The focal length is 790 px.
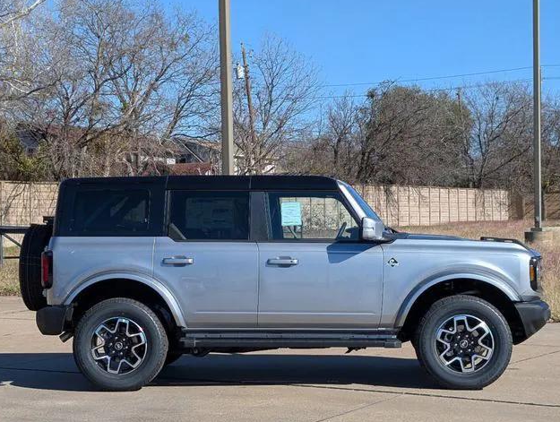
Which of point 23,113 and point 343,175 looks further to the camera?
point 343,175

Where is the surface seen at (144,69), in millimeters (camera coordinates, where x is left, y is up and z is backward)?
(4590, 4803, -26963)

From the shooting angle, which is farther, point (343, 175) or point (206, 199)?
point (343, 175)

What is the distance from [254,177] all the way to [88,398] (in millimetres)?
2579

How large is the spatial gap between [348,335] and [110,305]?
2240mm

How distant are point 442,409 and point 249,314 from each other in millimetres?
1911

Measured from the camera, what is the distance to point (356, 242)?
24.2ft

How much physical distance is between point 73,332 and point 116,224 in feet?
3.80

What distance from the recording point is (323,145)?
41.8 meters

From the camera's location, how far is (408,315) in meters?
7.65

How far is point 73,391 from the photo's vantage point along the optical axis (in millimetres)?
7675

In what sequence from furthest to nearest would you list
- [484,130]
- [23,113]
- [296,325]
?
[484,130], [23,113], [296,325]

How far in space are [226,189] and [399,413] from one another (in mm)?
2606

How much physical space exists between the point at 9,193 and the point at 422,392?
22.5 m

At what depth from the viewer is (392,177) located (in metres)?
46.5

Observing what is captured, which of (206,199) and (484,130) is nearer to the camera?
(206,199)

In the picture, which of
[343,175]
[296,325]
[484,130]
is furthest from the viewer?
[484,130]

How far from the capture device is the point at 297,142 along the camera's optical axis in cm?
3206

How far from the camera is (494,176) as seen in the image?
6070 cm

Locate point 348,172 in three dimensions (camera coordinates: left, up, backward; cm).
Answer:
(-389, 218, -4483)

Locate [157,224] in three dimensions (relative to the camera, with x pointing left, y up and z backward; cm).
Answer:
(117, -13, -756)

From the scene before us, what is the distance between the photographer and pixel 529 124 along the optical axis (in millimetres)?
60006

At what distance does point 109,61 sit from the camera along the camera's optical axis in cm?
2631
